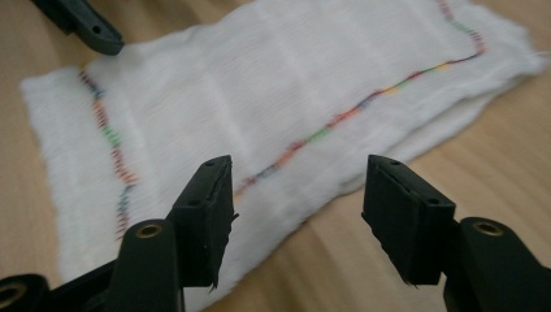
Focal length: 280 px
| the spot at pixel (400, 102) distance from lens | 0.162 meters |
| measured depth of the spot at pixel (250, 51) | 0.179 meters |
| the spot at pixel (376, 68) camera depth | 0.175 meters |
